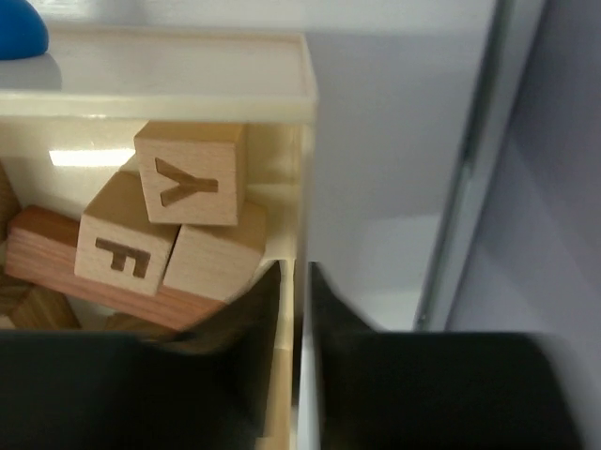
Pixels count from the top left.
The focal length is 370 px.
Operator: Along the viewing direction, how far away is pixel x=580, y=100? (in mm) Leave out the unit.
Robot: 129
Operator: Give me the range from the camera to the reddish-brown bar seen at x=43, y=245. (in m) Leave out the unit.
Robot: 0.143
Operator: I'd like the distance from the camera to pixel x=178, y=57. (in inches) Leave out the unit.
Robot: 3.8
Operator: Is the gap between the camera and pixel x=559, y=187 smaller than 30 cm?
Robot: yes
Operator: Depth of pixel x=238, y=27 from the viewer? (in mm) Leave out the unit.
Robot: 119
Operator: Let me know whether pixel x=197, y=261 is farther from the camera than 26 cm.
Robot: no
